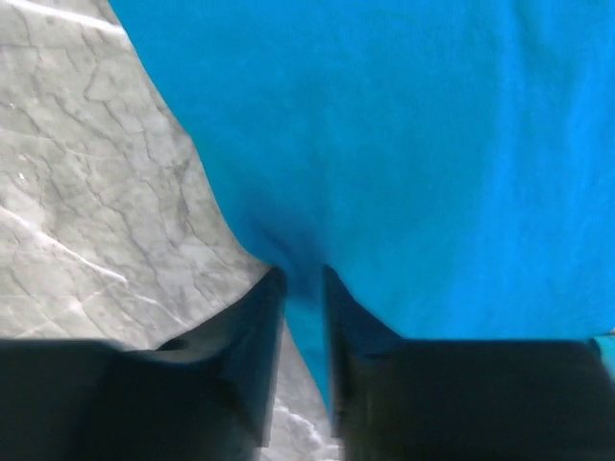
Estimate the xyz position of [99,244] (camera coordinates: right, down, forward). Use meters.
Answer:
(-0.075, 0.006, 0.130)

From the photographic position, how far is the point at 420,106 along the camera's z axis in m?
0.125

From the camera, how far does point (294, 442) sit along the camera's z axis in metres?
0.212

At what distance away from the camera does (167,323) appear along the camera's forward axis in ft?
0.500

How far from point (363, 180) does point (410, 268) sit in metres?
0.049

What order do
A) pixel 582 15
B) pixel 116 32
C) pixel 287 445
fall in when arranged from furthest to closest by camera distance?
pixel 287 445
pixel 582 15
pixel 116 32

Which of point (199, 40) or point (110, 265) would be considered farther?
point (110, 265)

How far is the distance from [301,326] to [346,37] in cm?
11.4

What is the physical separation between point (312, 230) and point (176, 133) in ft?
0.188

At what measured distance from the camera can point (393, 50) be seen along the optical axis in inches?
4.49

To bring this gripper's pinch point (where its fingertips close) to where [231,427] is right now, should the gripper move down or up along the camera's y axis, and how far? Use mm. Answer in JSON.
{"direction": "down", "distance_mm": 17}

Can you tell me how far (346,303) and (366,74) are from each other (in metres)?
0.070

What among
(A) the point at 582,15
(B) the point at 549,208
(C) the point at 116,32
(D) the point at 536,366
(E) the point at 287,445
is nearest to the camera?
(D) the point at 536,366

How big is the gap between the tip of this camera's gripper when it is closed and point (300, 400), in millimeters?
84

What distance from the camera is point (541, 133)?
138mm

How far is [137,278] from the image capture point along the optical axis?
0.457 feet

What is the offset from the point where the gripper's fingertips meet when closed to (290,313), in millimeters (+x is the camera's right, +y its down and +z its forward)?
(-5, 18, 12)

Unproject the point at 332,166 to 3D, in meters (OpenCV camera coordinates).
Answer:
(0.006, -0.021, 0.130)

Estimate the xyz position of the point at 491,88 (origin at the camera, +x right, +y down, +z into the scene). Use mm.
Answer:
(59, -47, 126)

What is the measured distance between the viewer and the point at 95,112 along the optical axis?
4.30 inches

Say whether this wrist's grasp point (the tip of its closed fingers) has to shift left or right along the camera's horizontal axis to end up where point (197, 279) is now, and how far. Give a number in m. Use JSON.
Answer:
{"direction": "left", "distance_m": 0.040}

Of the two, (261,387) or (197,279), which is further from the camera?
(197,279)

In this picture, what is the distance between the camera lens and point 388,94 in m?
0.121

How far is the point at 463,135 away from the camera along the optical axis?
0.133 metres

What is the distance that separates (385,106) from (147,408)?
0.109 meters

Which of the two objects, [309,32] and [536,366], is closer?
[536,366]

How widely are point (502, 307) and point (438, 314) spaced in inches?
1.30
